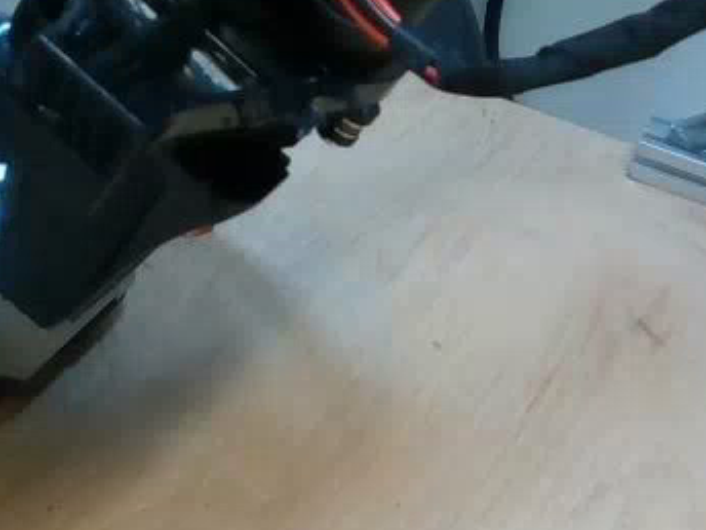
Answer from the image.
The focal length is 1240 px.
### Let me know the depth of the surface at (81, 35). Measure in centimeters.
24.4

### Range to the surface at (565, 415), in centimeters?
46.5

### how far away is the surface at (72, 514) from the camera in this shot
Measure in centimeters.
38.1

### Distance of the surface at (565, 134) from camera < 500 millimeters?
no

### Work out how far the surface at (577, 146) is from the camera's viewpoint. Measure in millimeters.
638

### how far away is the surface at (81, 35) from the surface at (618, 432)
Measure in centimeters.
28.6

